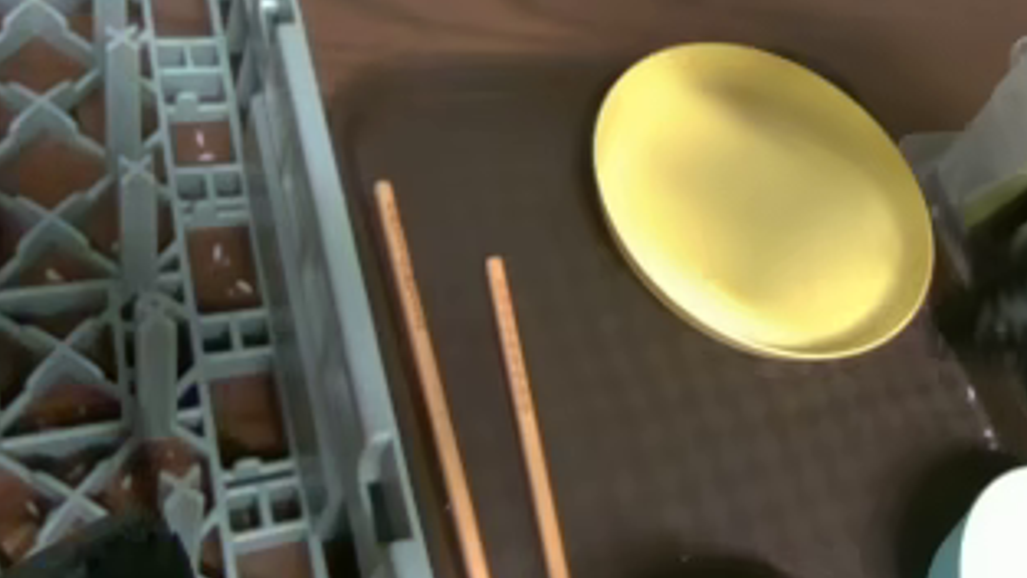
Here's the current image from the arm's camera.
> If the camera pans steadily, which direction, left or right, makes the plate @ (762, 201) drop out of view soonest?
Left
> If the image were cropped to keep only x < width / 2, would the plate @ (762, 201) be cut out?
Yes
